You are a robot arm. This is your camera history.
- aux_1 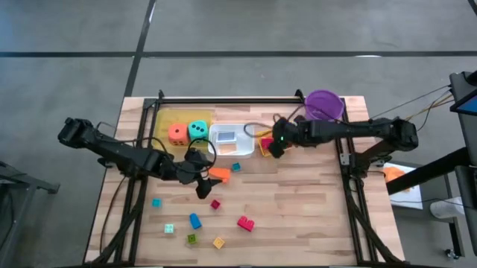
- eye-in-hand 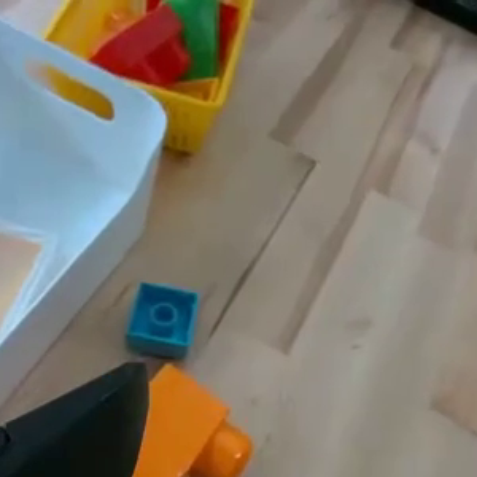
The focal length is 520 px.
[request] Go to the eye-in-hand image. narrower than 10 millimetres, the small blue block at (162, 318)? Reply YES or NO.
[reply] NO.
